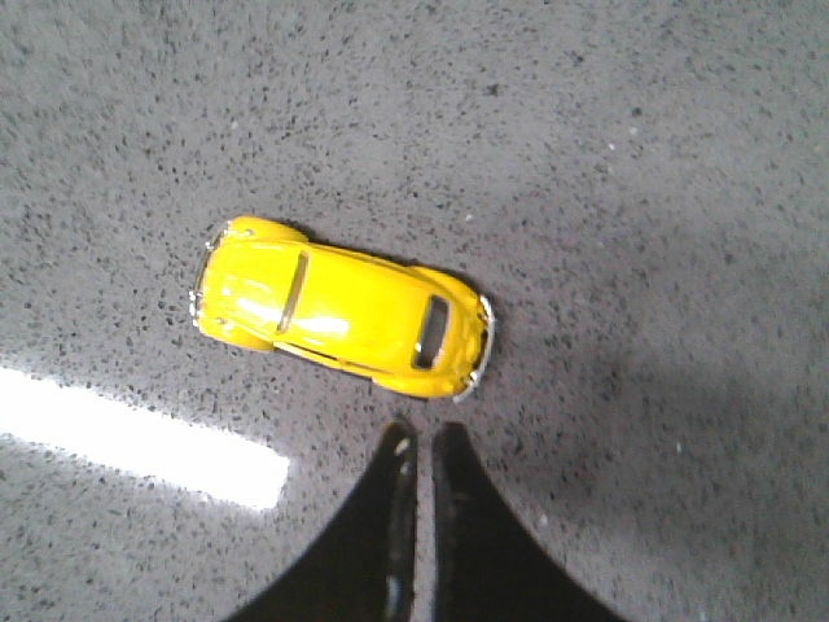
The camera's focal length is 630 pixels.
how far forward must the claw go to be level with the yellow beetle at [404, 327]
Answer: 3.8 inches
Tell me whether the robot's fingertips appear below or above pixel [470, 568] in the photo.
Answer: above
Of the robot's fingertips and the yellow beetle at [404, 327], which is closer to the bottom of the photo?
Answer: the robot's fingertips
